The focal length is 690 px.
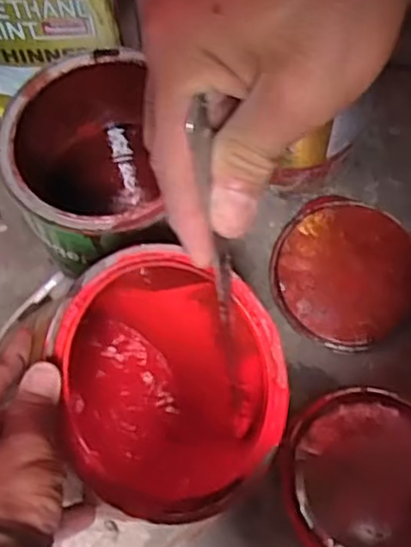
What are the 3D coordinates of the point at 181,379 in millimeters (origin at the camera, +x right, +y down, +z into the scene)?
(-20, 87, 583)

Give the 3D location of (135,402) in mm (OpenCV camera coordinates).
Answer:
(-58, 106, 585)

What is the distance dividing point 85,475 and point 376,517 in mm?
307

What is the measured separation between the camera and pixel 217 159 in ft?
0.872

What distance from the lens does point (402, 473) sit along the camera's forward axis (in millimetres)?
597

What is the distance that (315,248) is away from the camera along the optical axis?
654 mm

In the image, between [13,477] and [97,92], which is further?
[97,92]

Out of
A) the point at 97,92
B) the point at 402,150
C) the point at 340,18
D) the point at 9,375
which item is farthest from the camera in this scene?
the point at 402,150

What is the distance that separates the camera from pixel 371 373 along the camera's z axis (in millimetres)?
638

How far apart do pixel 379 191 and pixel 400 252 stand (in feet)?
0.256

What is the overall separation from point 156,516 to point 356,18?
28.9 cm

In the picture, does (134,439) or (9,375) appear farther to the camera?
(134,439)

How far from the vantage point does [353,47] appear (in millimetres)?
228

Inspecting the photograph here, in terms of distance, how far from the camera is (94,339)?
0.596 metres

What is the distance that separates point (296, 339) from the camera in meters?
0.647

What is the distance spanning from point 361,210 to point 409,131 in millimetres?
121

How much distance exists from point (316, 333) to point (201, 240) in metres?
0.380

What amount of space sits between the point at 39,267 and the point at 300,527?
33.5 centimetres

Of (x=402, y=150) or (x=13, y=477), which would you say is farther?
(x=402, y=150)

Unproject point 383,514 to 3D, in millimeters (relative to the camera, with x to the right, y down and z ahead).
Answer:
(147, 196, 587)

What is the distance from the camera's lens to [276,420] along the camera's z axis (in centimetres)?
45.9

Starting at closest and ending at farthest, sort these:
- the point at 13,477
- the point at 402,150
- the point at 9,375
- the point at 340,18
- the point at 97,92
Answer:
the point at 340,18 → the point at 13,477 → the point at 9,375 → the point at 97,92 → the point at 402,150

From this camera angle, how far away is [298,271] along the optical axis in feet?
2.131
